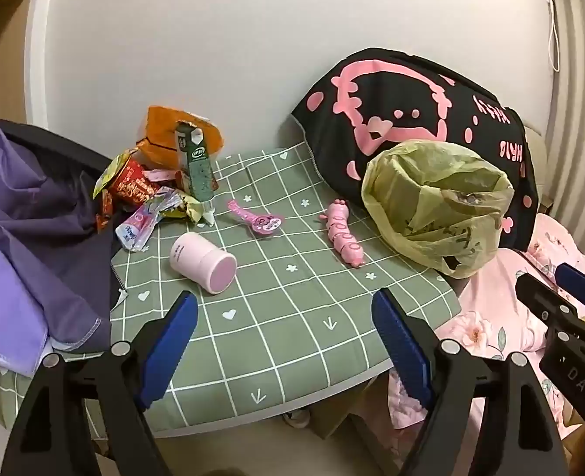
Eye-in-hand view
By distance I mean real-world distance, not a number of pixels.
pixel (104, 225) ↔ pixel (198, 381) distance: 286 millimeters
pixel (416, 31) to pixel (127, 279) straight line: 839 millimeters
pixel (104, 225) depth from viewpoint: 338 millimeters
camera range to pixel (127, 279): 293 millimeters
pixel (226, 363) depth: 218 millimeters
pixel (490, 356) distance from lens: 375 millimeters
